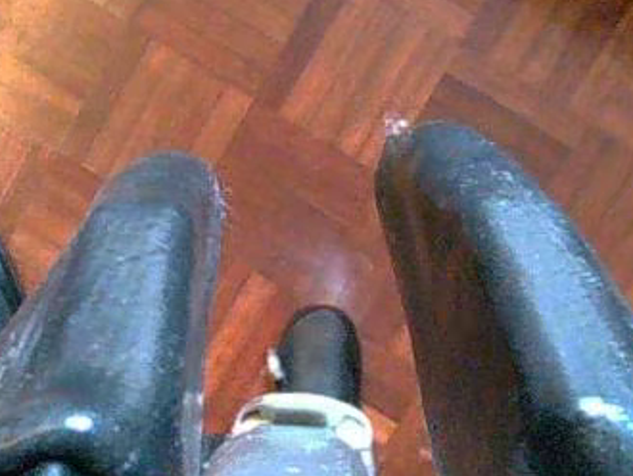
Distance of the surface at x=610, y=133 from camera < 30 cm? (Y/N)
N
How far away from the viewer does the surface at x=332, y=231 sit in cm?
67.1 cm
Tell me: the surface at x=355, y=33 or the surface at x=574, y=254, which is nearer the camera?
The surface at x=574, y=254
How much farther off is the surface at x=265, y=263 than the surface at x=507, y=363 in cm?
61.4 cm
